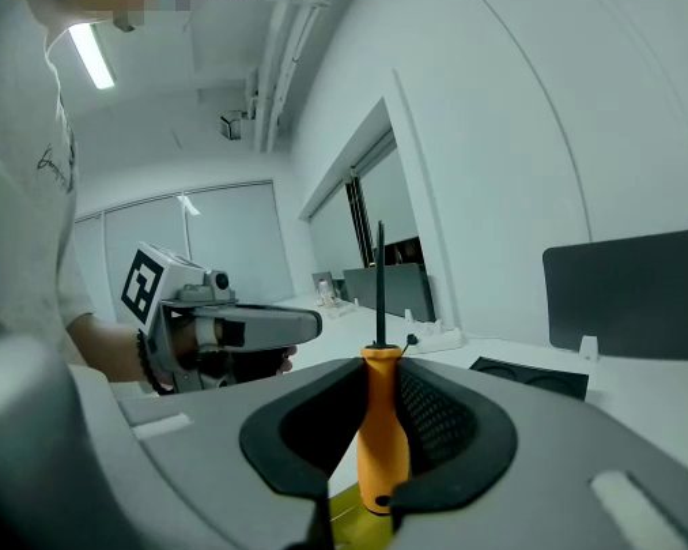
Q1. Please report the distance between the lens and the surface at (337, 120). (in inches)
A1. It's 47.8 inches away.

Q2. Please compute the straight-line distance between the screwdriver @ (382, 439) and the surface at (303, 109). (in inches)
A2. Best guess: 102.5 inches.

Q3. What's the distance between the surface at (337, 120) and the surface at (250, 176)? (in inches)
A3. Best guess: 73.5 inches.

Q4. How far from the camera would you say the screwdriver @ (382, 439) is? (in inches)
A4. Looks like 4.2 inches.

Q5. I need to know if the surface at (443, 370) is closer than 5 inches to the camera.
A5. yes

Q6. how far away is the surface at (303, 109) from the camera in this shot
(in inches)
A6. 72.7 inches, roughly.

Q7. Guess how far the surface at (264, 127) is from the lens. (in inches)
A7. The depth is 84.4 inches.

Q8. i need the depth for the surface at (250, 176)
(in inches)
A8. Maybe 101.8 inches.

